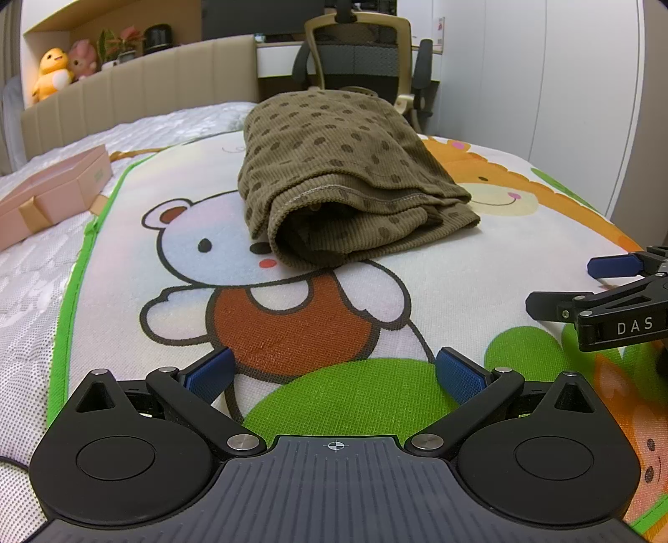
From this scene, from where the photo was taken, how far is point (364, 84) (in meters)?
1.19

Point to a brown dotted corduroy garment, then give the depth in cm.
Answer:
(347, 180), 21.2 cm

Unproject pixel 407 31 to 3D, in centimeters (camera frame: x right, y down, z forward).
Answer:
(25.0, -88.8, 85.6)

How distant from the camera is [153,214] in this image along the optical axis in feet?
0.92

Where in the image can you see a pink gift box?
[50, 192]

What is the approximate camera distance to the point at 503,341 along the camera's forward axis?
0.16 m

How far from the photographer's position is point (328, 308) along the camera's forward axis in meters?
0.19

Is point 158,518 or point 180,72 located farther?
point 180,72

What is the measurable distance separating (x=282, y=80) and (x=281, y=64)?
4.54 inches

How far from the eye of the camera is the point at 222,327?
0.572ft

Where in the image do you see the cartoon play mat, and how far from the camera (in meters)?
[292, 326], 0.177 meters

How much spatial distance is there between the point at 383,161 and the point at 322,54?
4.181 feet

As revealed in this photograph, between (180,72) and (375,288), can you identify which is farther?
(180,72)

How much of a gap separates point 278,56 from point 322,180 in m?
1.38

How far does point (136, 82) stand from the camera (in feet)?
3.37

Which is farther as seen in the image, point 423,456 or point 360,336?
point 360,336

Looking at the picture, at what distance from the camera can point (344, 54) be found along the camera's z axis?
117.8 centimetres

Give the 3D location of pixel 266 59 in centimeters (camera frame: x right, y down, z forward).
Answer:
(-32.9, -100.5, 116.7)

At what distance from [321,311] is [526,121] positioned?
1073 mm

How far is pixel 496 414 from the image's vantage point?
0.238ft
